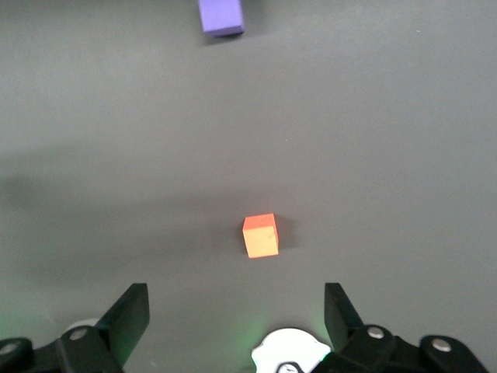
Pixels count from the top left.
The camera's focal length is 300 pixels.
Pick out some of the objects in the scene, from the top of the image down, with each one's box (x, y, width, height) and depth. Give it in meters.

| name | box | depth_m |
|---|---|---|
| purple block | [198, 0, 47, 37] | 0.475 |
| orange cube | [242, 214, 37, 44] | 0.588 |
| white plastic object | [65, 318, 34, 14] | 0.763 |

